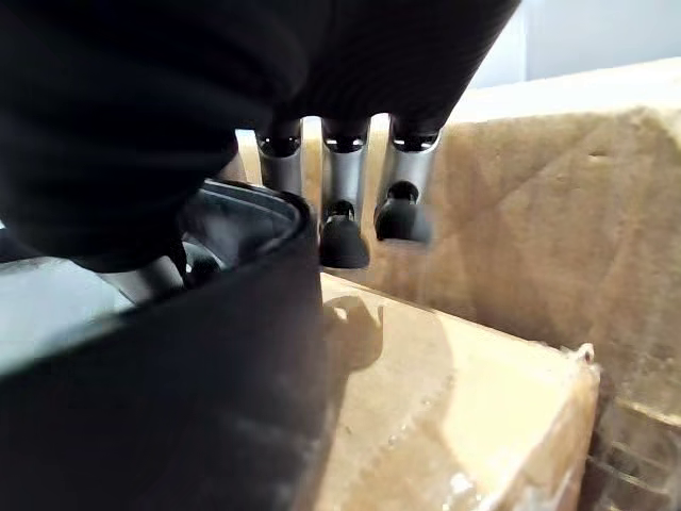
The estimated depth of the point at column 640, row 294 from the camera is 15.1 centimetres.
In terms of distance to the camera, between the point at column 256, row 446 and the point at column 419, row 228 the larger belongs to the point at column 419, row 228.
Depth comparison of the point at column 662, row 368 and the point at column 417, row 406: the farther is the point at column 662, row 368.
The photo places the point at column 471, row 209 at a depth of 18.1 centimetres.
